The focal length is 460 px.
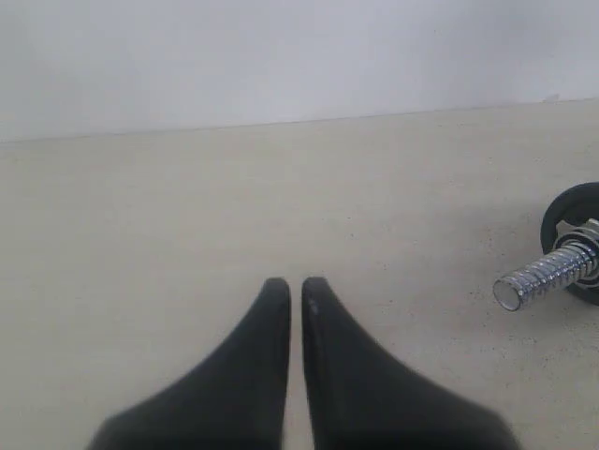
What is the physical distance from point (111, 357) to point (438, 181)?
36.7cm

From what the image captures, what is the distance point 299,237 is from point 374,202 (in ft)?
0.319

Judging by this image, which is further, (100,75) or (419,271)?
(100,75)

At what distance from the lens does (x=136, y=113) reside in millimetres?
660

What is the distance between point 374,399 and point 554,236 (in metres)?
0.342

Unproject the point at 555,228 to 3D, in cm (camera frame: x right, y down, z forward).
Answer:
(19.7, 1.8, 35.5)

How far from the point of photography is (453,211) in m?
0.464

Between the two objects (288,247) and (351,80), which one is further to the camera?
(351,80)

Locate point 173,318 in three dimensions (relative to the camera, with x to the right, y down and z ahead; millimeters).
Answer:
(-98, 90, 366)

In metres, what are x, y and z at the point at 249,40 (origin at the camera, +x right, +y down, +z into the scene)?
(-0.062, -0.210, 0.595)

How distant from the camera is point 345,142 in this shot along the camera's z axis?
0.610 m

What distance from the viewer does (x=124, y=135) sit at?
67.7 cm

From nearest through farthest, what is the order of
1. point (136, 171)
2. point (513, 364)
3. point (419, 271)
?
1. point (513, 364)
2. point (419, 271)
3. point (136, 171)

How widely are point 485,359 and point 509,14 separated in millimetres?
460

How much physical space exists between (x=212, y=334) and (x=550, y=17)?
0.565 meters

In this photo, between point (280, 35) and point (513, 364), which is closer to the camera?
point (513, 364)

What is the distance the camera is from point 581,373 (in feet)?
0.986

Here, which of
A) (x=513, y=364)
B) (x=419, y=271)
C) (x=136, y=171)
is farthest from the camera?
(x=136, y=171)

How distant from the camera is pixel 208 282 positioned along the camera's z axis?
398mm

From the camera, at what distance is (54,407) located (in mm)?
306

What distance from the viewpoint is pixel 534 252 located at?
403mm

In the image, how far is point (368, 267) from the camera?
0.400 meters

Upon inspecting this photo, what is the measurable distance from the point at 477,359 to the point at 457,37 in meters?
0.439
